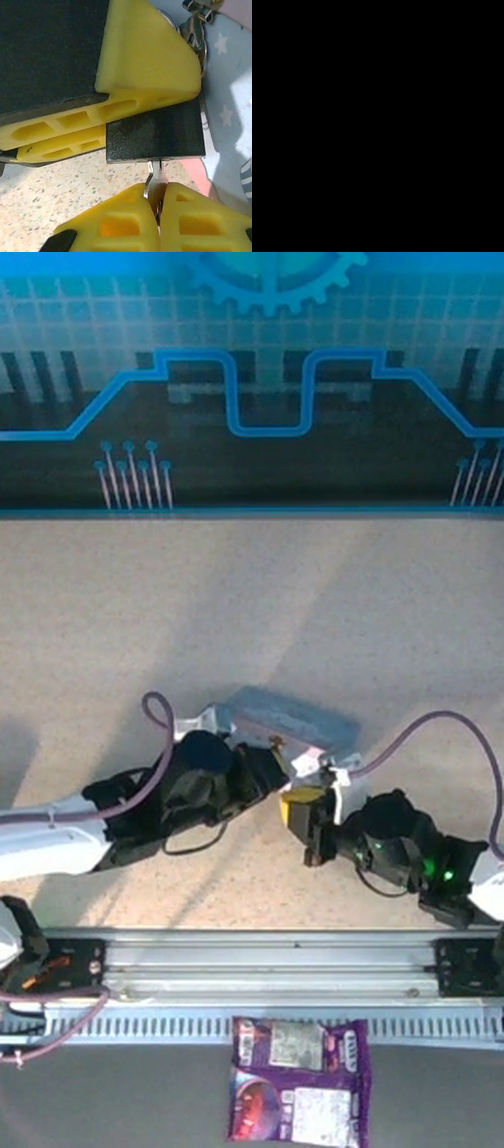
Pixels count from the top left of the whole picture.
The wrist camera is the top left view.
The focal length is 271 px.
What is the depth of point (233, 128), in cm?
8.5
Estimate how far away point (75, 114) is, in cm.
7.3
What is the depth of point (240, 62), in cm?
7.9
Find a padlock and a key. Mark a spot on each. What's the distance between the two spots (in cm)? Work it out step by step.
Padlock: at (154, 132), depth ≈ 8.6 cm
Key: at (154, 175), depth ≈ 8.8 cm
Gap across the image ≈ 1.4 cm
Depth gap = 8.8 - 8.6 = 0.2 cm
Straight-line distance = √(gap across the image² + depth gap²) = √(1.4² + 0.2²) = 1.4 cm
